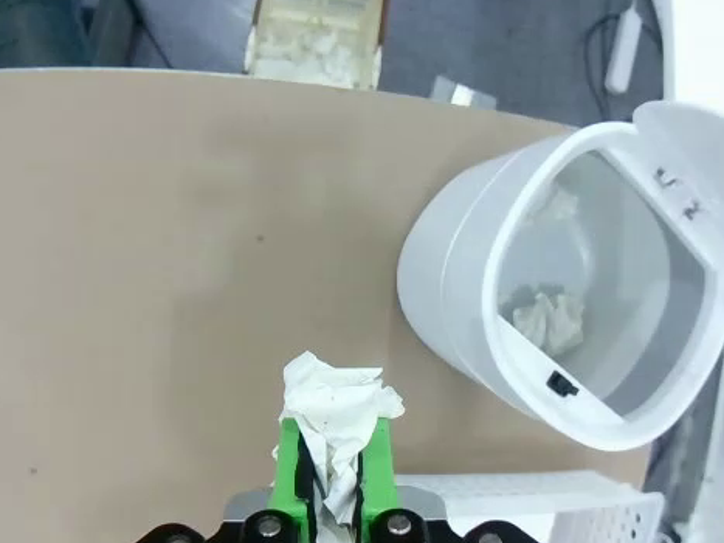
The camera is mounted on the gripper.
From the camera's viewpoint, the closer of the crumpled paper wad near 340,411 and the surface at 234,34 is the crumpled paper wad near 340,411.
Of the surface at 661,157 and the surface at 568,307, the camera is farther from the surface at 568,307.
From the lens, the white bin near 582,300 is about 35.3 centimeters away.
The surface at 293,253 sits 33.0 centimeters from the camera.
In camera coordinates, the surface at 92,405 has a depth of 31.1 centimeters.
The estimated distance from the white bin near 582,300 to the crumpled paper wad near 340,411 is 26.5 centimeters.
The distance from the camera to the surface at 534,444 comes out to 36.5 centimeters.
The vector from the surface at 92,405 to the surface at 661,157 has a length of 33.3 centimeters.
